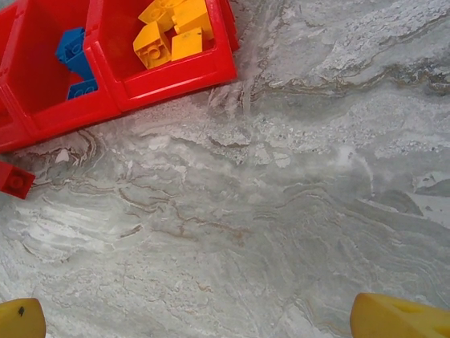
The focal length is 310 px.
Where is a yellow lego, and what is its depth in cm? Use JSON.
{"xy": [151, 44], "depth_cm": 32.0}
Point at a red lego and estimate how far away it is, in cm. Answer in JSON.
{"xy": [6, 178], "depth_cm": 34.9}
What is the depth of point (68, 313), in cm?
29.0
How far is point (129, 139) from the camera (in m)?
0.333
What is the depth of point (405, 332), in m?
0.071
